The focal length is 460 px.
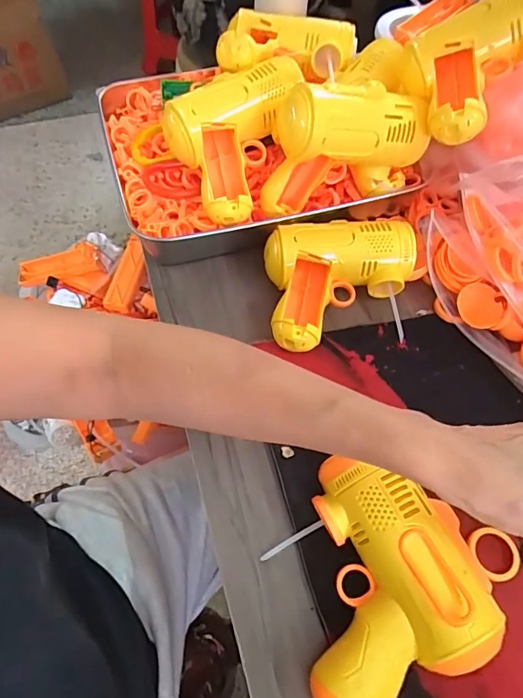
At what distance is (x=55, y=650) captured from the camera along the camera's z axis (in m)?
0.229

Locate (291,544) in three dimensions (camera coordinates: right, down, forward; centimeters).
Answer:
(2.2, 13.8, 32.6)

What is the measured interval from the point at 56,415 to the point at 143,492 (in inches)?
8.90

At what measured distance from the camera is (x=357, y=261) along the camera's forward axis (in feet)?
1.344

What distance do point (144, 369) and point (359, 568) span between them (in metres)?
0.189

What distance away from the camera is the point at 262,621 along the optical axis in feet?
1.022

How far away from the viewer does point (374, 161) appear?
1.351ft

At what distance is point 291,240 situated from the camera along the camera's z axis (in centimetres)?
40.3

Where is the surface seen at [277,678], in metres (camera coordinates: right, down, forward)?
(0.010, 0.211, 0.296)

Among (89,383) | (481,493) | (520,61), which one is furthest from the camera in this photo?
(520,61)

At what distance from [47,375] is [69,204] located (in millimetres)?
1320

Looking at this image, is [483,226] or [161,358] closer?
[161,358]

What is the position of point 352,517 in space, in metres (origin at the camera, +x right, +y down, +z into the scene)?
(0.059, 0.109, 0.300)

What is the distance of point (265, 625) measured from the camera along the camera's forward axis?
1.018 ft

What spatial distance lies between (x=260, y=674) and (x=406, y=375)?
24.8 centimetres

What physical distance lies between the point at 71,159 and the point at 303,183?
131.2 cm

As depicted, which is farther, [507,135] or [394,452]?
[507,135]

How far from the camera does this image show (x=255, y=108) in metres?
0.410

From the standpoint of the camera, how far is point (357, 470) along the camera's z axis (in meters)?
0.302

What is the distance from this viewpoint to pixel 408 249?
0.414 metres

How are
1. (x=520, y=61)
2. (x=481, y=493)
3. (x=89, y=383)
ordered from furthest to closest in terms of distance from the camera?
(x=520, y=61), (x=89, y=383), (x=481, y=493)

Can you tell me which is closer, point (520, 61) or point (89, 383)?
point (89, 383)

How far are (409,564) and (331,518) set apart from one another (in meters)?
0.056
